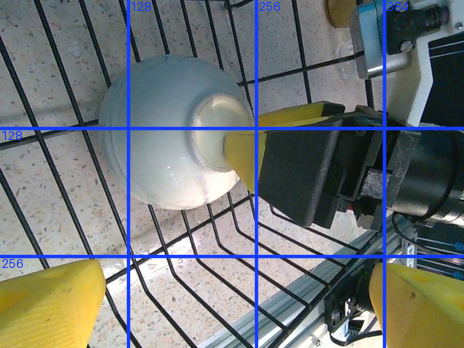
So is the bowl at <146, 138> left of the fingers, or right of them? Left
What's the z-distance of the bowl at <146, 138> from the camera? 16 cm
